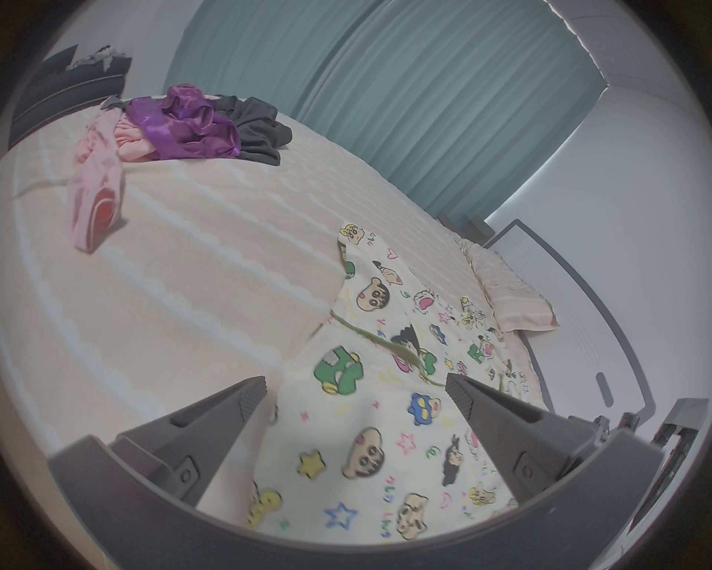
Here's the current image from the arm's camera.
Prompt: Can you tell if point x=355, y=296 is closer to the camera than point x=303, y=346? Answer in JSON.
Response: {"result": false}

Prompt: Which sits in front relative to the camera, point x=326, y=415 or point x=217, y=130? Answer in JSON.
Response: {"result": "point x=326, y=415"}

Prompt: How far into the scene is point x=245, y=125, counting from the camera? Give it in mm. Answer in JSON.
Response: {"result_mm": 287}

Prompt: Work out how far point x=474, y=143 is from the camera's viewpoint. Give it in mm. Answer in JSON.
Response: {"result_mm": 1110}

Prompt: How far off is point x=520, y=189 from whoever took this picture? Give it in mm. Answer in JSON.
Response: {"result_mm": 1252}

